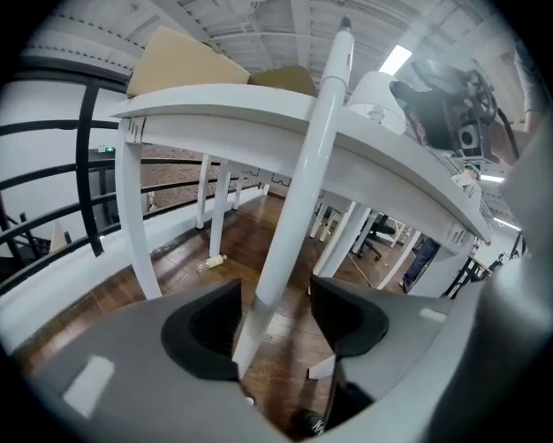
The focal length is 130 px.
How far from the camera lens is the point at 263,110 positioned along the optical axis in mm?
91

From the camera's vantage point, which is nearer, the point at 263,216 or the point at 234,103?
the point at 234,103

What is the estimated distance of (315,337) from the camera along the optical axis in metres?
0.58

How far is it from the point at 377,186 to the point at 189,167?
14.335 ft

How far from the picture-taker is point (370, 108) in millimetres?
280

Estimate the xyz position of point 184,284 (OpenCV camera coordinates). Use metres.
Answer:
(-0.520, 0.361, 0.632)

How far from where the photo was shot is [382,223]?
4.887ft

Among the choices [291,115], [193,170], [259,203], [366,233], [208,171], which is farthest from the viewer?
[193,170]

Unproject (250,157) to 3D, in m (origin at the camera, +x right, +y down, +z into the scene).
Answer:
(-0.029, -0.071, 0.139)

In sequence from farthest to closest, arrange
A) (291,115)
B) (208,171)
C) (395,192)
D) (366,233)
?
(366,233), (208,171), (395,192), (291,115)

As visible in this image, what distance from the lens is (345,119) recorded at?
0.08 metres

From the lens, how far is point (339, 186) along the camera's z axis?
0.432ft

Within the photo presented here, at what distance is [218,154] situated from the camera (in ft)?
0.48

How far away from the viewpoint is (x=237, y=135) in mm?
124

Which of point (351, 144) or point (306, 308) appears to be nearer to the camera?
point (351, 144)

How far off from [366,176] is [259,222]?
1579mm

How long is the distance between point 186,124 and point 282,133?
0.13 m

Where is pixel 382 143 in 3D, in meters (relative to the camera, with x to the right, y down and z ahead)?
(0.090, -0.065, 0.085)

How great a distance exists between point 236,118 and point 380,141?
139 millimetres

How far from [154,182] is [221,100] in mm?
5555

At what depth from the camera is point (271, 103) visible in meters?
0.09

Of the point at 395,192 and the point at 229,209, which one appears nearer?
the point at 395,192

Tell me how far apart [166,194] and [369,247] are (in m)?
5.58
